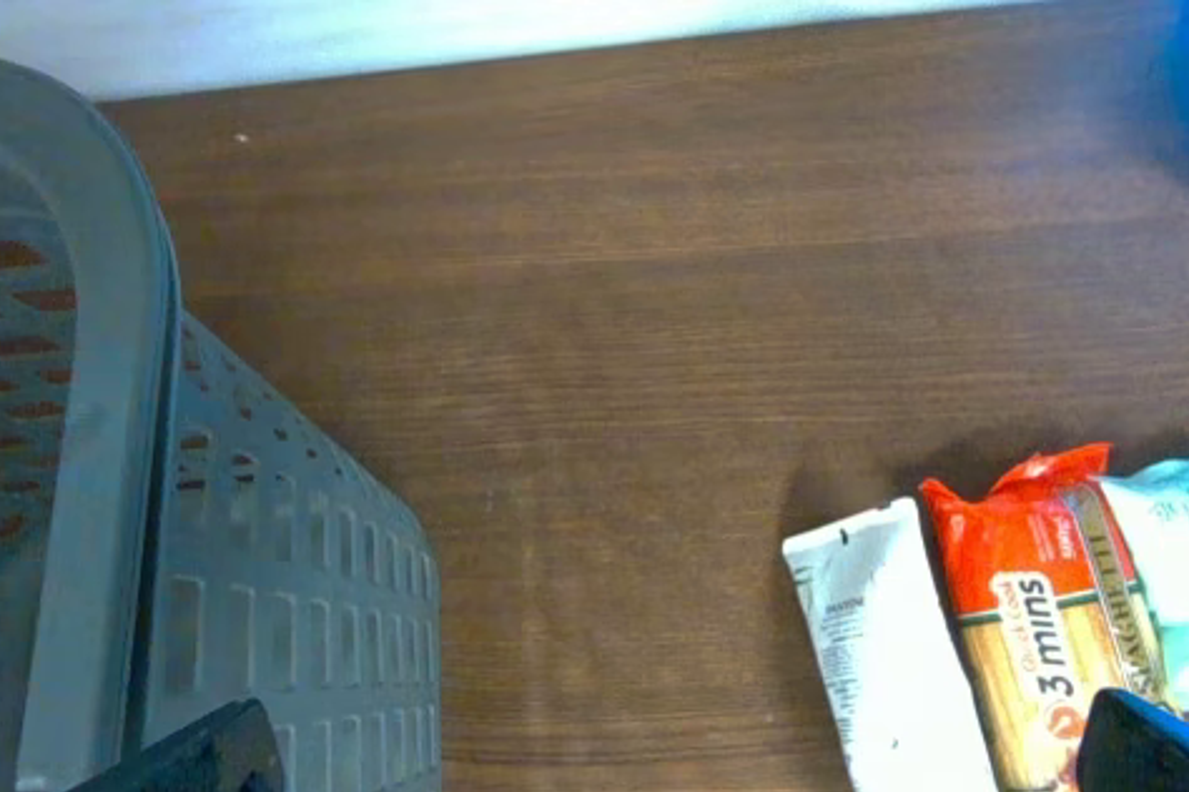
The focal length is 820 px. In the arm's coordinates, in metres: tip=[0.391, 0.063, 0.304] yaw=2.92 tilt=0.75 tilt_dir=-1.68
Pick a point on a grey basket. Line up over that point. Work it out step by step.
Grey basket: pixel (156, 562)
Spot straight below the gripper: (750, 705)
Offset right in the picture: about -0.101 m
Offset up in the picture: about 0.028 m
Picture right, in the arm's axes = (cos(yaw), sin(yaw)) = (cos(2.92), sin(2.92)) = (-0.976, 0.220)
Picture up, in the arm's axes = (-sin(yaw), cos(yaw)) = (-0.220, -0.976)
Move = offset right * picture right + offset up * picture up = -0.101 * (-0.976, 0.220) + 0.028 * (-0.220, -0.976) = (0.092, -0.050) m
Goal = tip + move = (0.391, 0.063) + (0.092, -0.050) = (0.483, 0.013) m
Distance to move = sqrt(0.092^2 + (-0.050)^2) = 0.105 m
Lined up to begin with (within 0.02 m)? 0.105 >= 0.02, so no
